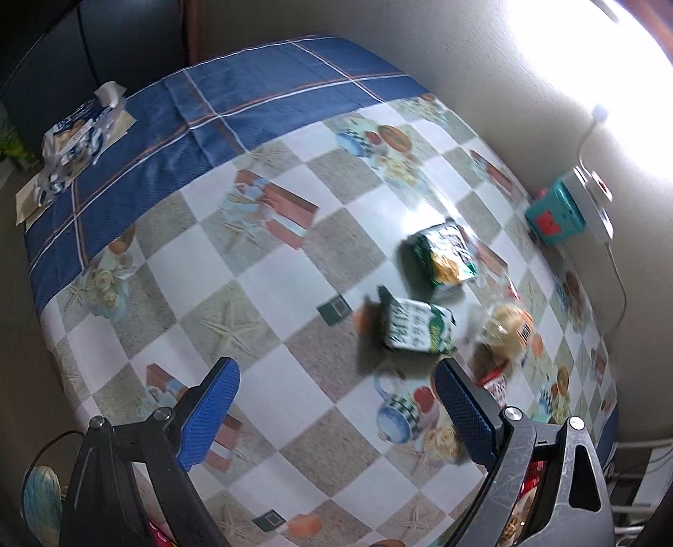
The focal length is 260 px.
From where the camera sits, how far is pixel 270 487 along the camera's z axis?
16.6cm

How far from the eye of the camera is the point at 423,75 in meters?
0.346

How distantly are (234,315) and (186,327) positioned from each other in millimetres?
44

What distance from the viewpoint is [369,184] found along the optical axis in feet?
0.861

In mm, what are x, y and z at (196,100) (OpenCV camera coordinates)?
(-193, -263, 249)

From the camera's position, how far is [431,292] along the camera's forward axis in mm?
246

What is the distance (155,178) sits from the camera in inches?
8.32

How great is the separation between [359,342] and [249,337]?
92 millimetres

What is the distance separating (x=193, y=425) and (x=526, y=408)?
355mm

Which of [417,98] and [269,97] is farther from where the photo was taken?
[417,98]

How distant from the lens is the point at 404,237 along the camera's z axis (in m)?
0.254

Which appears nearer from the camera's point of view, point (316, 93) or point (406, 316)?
point (406, 316)

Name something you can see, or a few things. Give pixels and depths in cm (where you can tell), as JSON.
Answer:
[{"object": "crumpled blue-white wrapper", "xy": [79, 134]}, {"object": "pale bun pack", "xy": [507, 326], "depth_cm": 21.0}, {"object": "teal box", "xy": [555, 216]}]

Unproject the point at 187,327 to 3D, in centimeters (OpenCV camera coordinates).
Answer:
(-12.2, 3.2, 18.8)

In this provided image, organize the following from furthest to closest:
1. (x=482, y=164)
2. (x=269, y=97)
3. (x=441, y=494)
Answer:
(x=482, y=164) → (x=269, y=97) → (x=441, y=494)

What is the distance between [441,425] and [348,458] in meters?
0.097

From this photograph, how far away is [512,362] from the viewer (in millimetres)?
212

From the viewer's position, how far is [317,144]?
0.865 feet
